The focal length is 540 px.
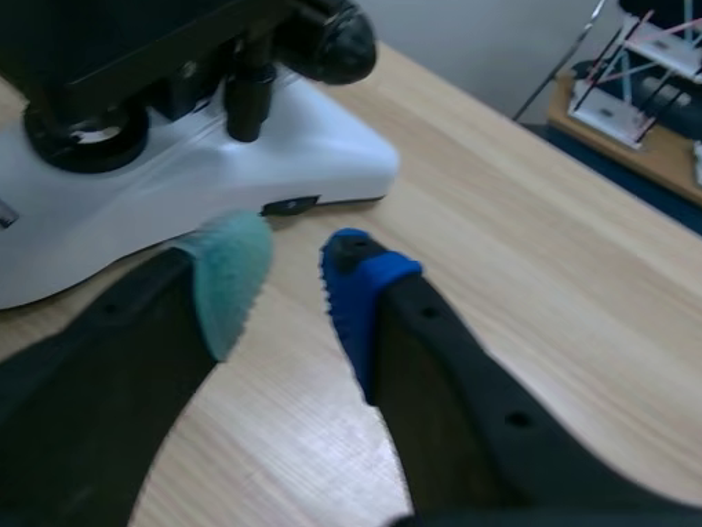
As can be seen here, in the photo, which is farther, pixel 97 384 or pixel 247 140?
pixel 247 140

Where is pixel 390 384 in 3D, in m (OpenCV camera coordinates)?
(0.007, 0.021, 0.097)

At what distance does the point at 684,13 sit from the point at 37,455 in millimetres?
1281

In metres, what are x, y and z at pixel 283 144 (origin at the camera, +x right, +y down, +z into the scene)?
(-0.045, -0.080, 0.356)

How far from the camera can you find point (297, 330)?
346 millimetres

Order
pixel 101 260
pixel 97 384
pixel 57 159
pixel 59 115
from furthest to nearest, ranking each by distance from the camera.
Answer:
1. pixel 101 260
2. pixel 57 159
3. pixel 59 115
4. pixel 97 384

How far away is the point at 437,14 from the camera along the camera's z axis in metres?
1.279

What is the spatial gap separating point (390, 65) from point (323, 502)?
410 mm

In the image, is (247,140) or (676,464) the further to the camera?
(676,464)

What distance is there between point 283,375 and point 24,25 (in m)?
0.225

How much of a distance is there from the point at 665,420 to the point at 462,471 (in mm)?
387

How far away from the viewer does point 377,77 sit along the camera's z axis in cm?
51.6

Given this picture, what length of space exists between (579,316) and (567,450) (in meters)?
0.386

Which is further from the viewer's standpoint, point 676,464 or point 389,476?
point 676,464

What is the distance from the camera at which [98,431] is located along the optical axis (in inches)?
3.13

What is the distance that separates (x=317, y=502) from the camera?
0.294m

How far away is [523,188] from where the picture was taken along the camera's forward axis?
483mm

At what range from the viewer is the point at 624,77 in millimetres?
1112

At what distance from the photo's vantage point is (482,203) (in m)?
0.457

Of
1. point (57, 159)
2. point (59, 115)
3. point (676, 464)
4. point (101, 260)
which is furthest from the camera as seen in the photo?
point (676, 464)

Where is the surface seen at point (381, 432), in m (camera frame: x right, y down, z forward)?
(0.018, 0.100, 0.325)

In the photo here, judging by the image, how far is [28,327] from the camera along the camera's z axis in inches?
11.80

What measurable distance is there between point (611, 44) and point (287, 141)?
3.260 feet
